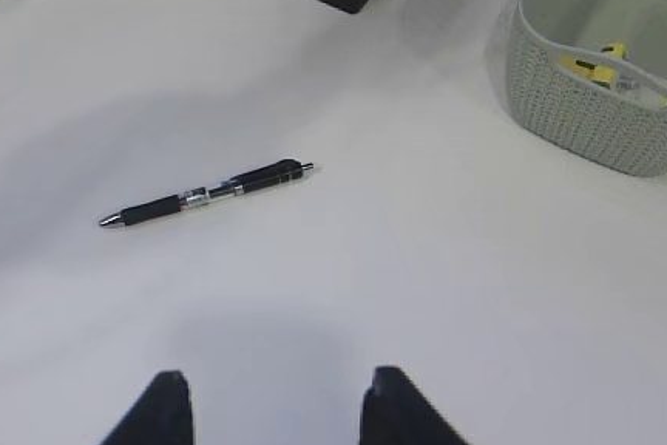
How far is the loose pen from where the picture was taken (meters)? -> Depth: 0.503 meters.
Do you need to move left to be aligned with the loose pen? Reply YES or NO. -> YES
